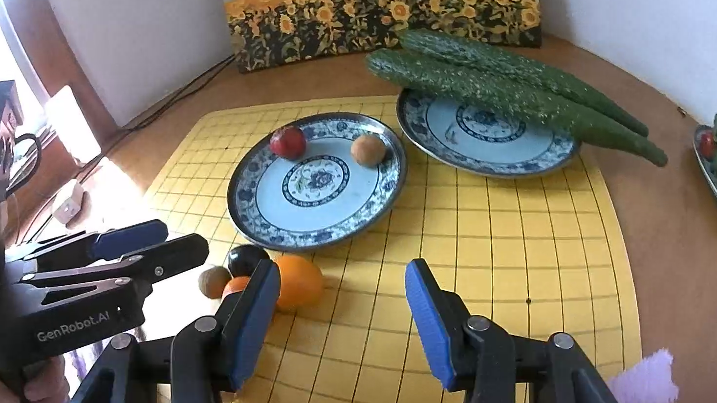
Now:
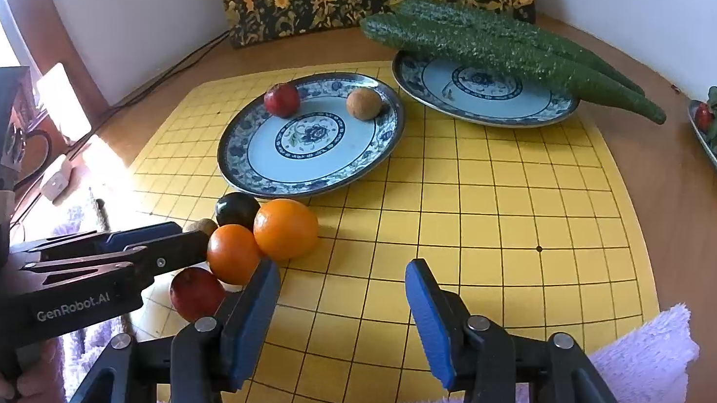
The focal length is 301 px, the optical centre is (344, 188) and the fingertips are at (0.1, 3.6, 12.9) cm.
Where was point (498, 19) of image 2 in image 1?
[503, 55]
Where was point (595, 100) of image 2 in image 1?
[597, 143]
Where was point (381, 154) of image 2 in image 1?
[383, 206]
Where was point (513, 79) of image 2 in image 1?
[516, 119]
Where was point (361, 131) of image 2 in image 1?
[365, 179]
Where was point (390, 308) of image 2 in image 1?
[388, 355]
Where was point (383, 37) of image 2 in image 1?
[388, 75]
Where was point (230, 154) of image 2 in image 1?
[239, 198]
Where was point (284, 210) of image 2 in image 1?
[291, 263]
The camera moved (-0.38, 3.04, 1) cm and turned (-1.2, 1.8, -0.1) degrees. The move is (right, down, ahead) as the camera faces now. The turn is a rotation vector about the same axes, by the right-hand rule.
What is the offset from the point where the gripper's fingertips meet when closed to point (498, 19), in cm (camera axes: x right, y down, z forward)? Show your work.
Same point in image 1: (503, 55)
Lens distortion: too large to triangulate
Depth by eye ≈ 22.0 cm
Right of the camera ≈ 14.3 cm
Down from the camera ≈ -15.6 cm
From the fingertips = (right, down, depth) − fingertips = (14.3, -15.6, 22.0) − (0.1, 3.6, 12.9) = (14.2, -19.2, 9.1) cm
Would closing now pinch that exact spot? no
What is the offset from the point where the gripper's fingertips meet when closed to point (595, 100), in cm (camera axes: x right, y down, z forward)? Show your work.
Same point in image 1: (597, 143)
Lens distortion: too large to triangulate
Depth by eye ≈ 16.6 cm
Right of the camera ≈ 19.5 cm
Down from the camera ≈ -6.8 cm
From the fingertips = (right, down, depth) − fingertips = (19.5, -6.8, 16.6) − (0.1, 3.6, 12.9) = (19.4, -10.4, 3.7) cm
Would closing now pinch that exact spot? no
